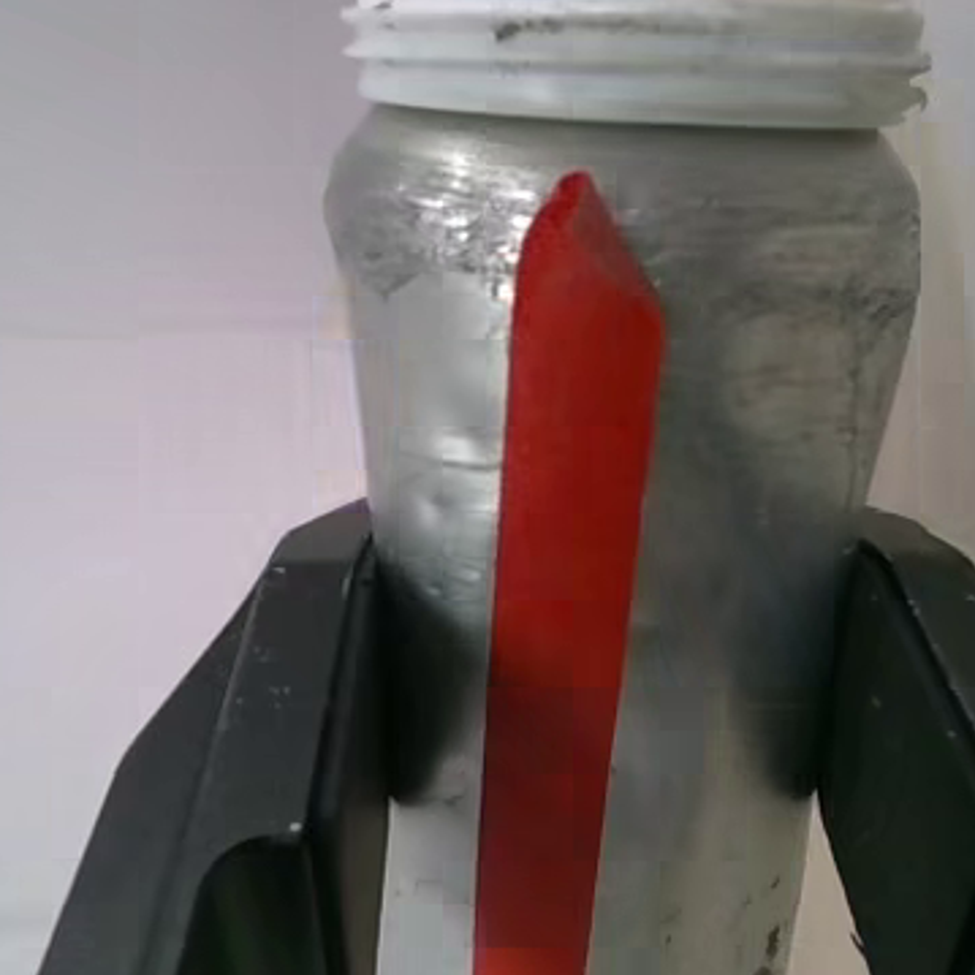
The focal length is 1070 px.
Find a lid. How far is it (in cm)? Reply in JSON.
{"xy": [506, 50], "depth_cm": 6.5}
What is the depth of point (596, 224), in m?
0.07
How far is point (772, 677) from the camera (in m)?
0.08
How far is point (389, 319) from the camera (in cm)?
7.3
